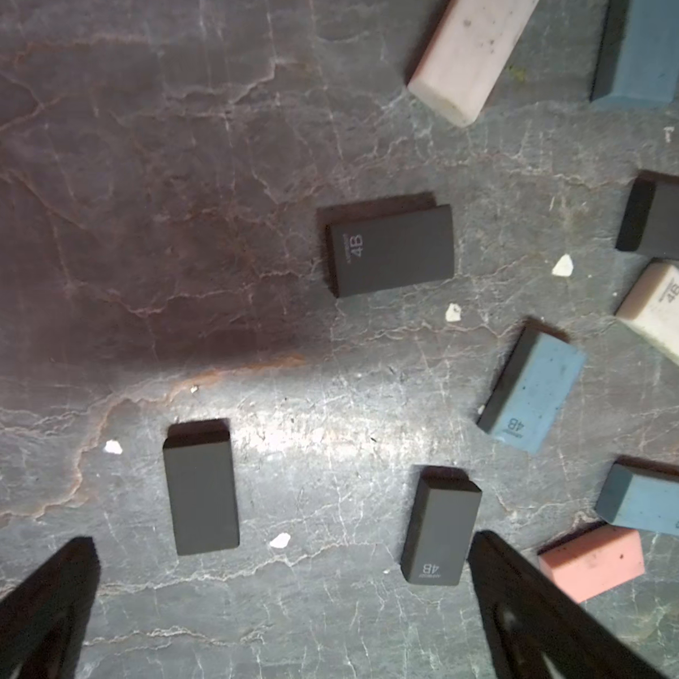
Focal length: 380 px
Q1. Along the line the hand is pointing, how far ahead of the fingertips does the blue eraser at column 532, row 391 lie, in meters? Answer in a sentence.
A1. Only counting the approach direction, the blue eraser at column 532, row 391 is forward of the fingertip plane by 0.065 m.

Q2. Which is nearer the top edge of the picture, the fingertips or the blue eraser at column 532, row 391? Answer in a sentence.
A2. The blue eraser at column 532, row 391 is nearer the top of the picture than the fingertips.

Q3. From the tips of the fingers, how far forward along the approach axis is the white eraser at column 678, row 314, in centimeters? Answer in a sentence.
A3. For the fingertips to be even with the white eraser at column 678, row 314, the arm must advance 7.8 cm.

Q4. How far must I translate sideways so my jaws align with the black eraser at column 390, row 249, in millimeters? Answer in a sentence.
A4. The TCP must translate sideways to align with the black eraser at column 390, row 249, by 38 mm to the right.

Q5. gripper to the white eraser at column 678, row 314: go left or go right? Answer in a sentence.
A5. Relative to the gripper, the white eraser at column 678, row 314 is on the right.

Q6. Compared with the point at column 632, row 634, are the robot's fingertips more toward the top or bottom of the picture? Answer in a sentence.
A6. The robot's fingertips are closer to the top edge than the point at column 632, row 634.

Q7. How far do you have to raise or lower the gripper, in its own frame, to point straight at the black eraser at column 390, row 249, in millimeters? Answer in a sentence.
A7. The up/down offset of the black eraser at column 390, row 249 from the tool axis, in the gripper frame, is 53 mm up.

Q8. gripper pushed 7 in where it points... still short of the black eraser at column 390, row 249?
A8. No

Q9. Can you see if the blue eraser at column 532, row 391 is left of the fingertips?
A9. No

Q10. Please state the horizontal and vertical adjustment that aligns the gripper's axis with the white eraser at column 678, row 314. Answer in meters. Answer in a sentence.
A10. To line the gripper up with the white eraser at column 678, row 314 in its own frame, it should move 0.160 m to the right and 0.026 m up.

